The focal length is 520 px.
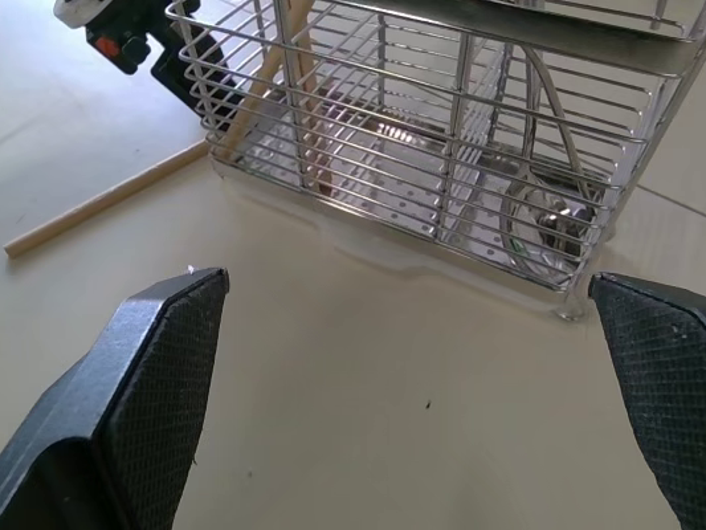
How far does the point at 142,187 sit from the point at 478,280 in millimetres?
210

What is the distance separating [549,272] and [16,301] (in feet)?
0.901

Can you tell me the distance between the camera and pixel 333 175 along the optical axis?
31.8cm

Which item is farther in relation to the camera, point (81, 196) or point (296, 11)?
point (81, 196)

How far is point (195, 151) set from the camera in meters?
0.335

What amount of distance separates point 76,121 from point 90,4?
12.0 centimetres

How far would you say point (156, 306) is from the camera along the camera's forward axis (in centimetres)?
7.6

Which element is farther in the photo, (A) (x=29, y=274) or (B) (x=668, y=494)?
(A) (x=29, y=274)

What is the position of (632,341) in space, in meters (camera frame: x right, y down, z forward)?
(0.048, 0.013, 0.092)

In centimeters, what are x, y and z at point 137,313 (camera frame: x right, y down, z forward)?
(-3.2, 0.7, 7.5)

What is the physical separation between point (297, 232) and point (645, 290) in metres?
0.223

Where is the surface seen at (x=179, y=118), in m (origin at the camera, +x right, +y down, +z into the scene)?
(-0.124, -0.105, 0.366)

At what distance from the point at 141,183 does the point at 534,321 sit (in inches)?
9.49

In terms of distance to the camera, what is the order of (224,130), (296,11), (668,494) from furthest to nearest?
(224,130) → (296,11) → (668,494)

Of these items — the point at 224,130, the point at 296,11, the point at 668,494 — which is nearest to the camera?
the point at 668,494

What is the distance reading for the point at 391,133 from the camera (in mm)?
344

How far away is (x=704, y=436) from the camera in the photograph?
0.073m

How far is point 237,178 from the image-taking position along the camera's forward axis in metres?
0.315

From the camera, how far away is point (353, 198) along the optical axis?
308mm

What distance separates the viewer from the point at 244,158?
12.40 inches

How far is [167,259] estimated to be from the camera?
0.287 m

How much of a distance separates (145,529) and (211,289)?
0.134 ft
